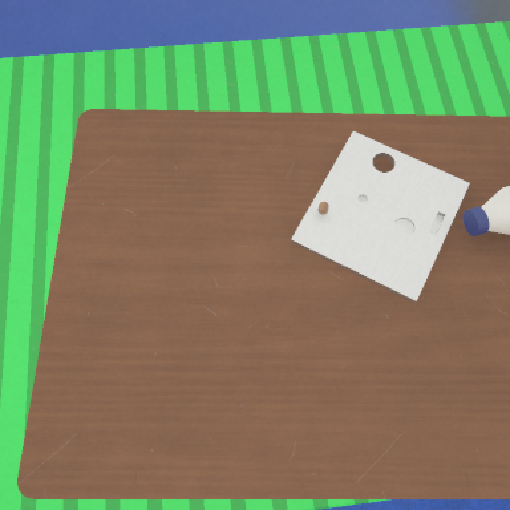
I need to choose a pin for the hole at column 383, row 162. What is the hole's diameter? 3 cm
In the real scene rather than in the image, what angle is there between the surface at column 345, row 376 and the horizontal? 0 deg
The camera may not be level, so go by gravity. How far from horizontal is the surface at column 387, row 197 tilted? 0 deg
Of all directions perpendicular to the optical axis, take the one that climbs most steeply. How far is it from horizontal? 23 deg
